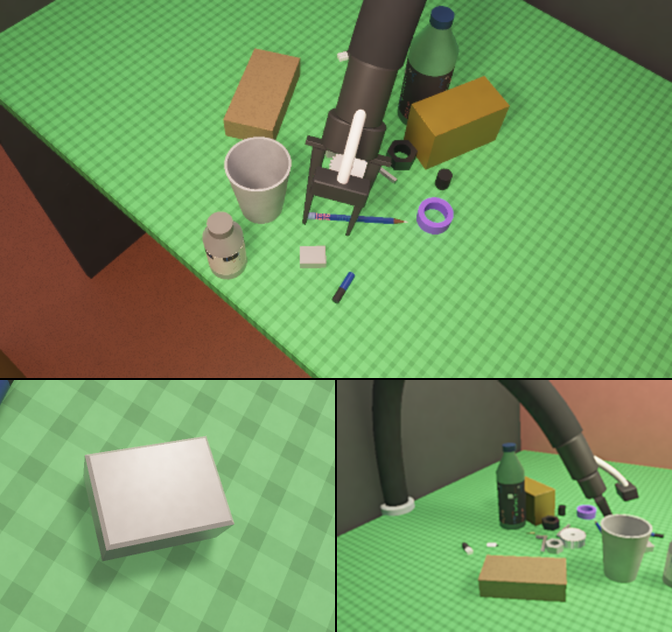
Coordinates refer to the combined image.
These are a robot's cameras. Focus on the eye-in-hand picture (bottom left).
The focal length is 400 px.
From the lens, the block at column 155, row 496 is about 0.099 m away.
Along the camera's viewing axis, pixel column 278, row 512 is 0.123 m out.
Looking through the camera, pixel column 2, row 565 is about 0.100 m away.
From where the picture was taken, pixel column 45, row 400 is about 0.118 m away.
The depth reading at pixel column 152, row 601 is 0.106 m.
